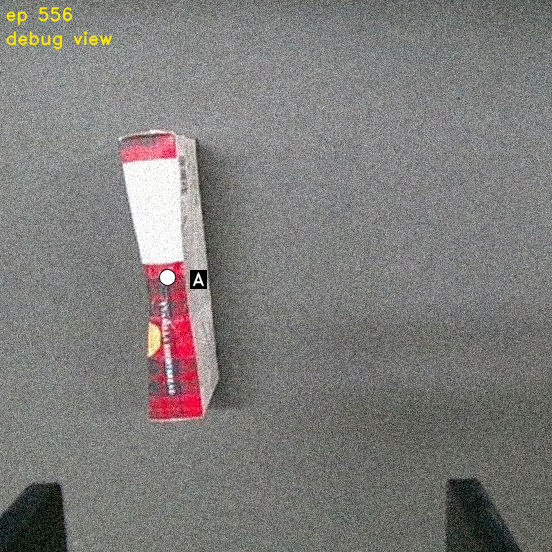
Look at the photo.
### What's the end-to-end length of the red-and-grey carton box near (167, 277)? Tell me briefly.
Around 8.3 inches long.

